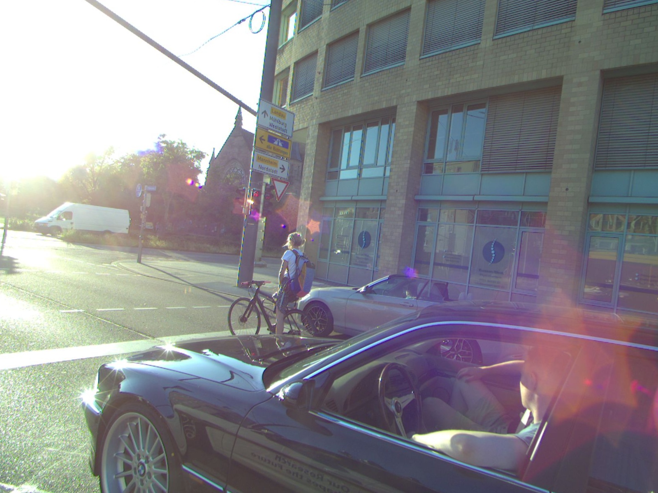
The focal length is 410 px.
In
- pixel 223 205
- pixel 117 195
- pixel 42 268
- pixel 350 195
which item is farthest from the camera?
pixel 117 195

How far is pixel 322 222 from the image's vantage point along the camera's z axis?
61.8 ft

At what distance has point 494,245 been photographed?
41.6ft

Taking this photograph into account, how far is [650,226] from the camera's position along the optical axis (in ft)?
40.3

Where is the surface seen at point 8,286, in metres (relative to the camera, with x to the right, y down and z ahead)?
(-6.67, 0.80, 8.67)

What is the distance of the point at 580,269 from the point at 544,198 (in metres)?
2.16

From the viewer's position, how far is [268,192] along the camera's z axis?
23.5 m

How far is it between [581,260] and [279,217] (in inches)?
2154

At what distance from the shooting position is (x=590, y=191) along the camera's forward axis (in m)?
10.9

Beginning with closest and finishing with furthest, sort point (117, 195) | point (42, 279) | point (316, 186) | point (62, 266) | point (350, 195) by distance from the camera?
point (42, 279), point (62, 266), point (350, 195), point (316, 186), point (117, 195)

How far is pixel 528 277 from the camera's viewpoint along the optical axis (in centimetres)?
1196

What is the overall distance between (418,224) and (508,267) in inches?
139

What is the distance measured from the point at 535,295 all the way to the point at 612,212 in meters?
2.95

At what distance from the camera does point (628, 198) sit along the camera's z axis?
10.4 m

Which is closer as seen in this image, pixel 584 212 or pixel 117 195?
pixel 584 212

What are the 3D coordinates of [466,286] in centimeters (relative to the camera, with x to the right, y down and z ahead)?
(452, 127, 1316)

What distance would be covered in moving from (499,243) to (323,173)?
8920 mm

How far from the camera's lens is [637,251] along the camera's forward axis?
34.0 ft

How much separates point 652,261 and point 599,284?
129cm

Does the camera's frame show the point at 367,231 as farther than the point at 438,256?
Yes

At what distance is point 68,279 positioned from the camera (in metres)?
11.1

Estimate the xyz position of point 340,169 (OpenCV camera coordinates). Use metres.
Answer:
(0.55, -3.31, 18.26)

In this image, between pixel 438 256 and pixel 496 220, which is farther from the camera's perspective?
pixel 496 220
